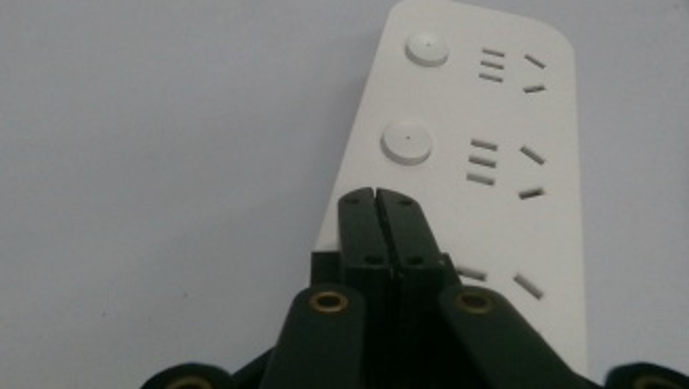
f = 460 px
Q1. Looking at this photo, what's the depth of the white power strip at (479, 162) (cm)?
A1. It's about 13.1 centimetres away.

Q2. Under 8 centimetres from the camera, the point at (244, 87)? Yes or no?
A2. no

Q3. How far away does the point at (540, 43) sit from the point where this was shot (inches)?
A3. Around 6.4 inches.

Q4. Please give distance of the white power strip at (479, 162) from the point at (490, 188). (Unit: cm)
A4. That's roughly 0.9 centimetres.

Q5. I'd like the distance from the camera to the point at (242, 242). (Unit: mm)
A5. I'd say 144 millimetres.

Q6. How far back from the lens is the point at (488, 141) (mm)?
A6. 136 millimetres from the camera.

